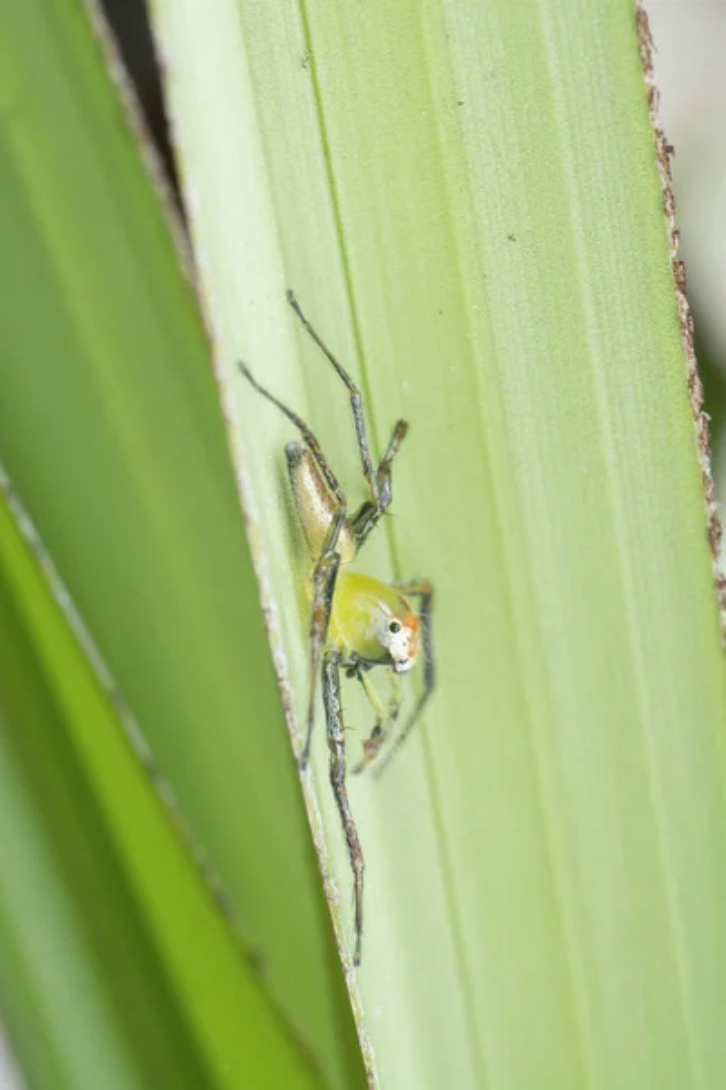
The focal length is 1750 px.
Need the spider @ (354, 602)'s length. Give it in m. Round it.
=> about 0.02 m
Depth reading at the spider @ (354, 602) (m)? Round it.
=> about 0.06 m
